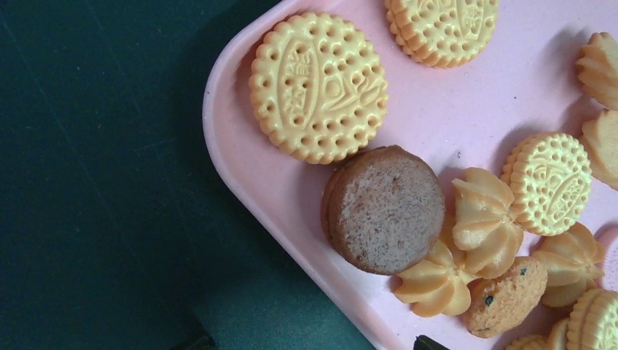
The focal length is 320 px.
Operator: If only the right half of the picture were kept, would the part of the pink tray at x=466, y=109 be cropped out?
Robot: no
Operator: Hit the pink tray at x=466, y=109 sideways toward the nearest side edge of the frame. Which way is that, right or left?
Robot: right
